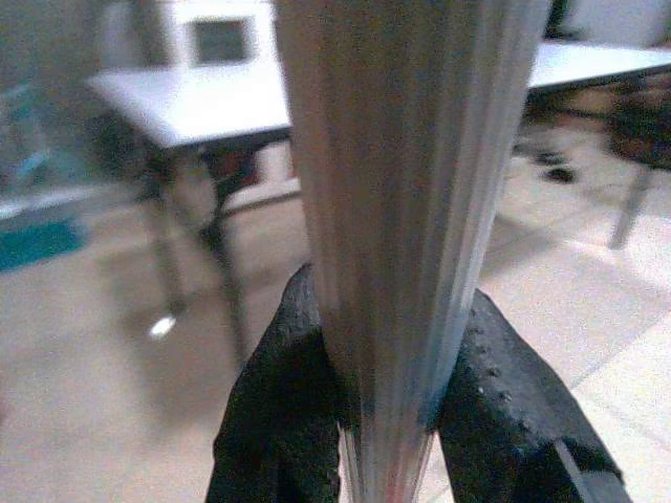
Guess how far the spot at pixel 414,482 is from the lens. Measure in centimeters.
About 10 centimeters.

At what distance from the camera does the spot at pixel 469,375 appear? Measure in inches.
About 3 inches.

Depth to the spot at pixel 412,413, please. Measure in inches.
About 3 inches.

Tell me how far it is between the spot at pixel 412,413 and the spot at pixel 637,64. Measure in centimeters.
About 131 centimeters.

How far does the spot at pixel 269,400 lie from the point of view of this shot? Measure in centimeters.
About 6 centimeters.

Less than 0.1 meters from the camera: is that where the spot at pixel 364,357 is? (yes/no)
Yes.

